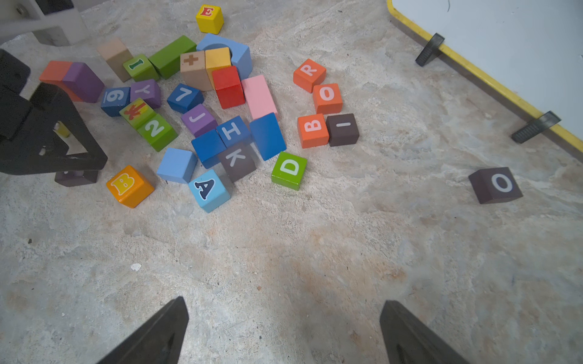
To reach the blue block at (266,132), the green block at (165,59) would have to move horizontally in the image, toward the right.
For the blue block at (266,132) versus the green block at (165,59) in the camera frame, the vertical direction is down.
